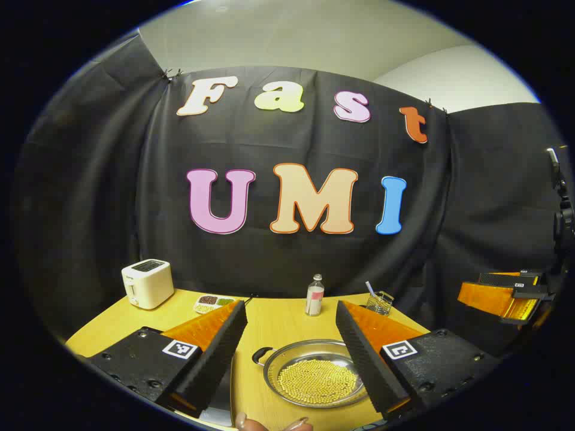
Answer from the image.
1. How far away from the viewer does the shallow steel pot @ (305, 346) sit? Give it in cm.
35.7
2. Given the point at (302, 187) and the point at (244, 346), return the one closer to the camera.
point at (244, 346)
3. Say the depth of the point at (173, 321). Give it in cm.
45.8
